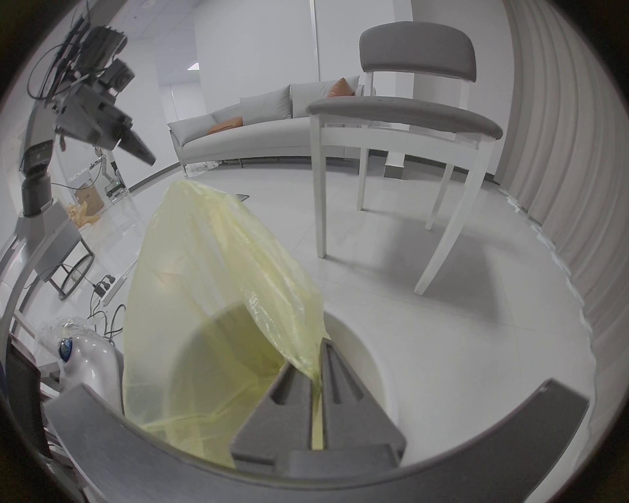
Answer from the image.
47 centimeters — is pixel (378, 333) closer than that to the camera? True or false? true
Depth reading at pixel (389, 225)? 69.3 centimeters
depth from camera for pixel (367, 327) 38.5 centimeters
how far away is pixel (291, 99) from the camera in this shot 138.7 centimeters
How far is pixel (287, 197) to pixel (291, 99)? 134.8 centimeters
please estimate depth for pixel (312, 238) 65.9 centimeters
